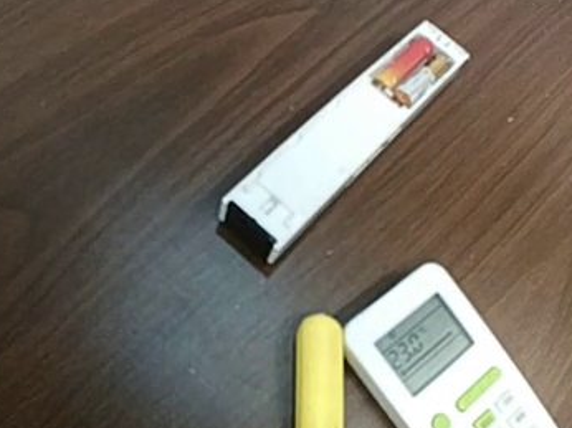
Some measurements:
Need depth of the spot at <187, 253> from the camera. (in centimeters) 22.6 centimeters.
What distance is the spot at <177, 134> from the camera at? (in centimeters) 24.7 centimeters.
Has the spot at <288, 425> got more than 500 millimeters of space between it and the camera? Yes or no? No.
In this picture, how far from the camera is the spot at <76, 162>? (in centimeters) 23.4 centimeters.
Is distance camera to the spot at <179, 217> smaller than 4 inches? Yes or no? No.
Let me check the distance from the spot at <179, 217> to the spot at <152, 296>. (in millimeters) 36 millimeters.
